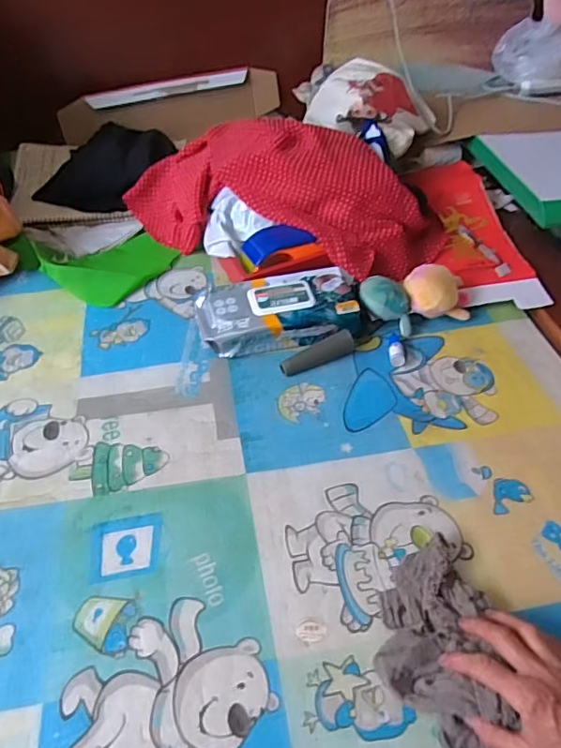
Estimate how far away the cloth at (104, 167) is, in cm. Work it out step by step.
Opposite edges: (33, 199), (177, 149)
Real span ≈ 31.2 cm
Span in the image = sqrt((177 - 33)^2 + (199 - 149)^2) = 152 px
Focal length ≈ 530 px
Depth = focal length * real span / span in the image = 530 * 31.2 / 152 = 108.8 cm
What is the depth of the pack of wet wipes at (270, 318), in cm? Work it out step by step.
Opposite edges: (198, 326), (359, 299)
Real span ≈ 25.5 cm
Span in the image = sqrt((359 - 198)^2 + (326 - 299)^2) = 163 px
Depth = focal length * real span / span in the image = 530 * 25.5 / 163 = 82.9 cm
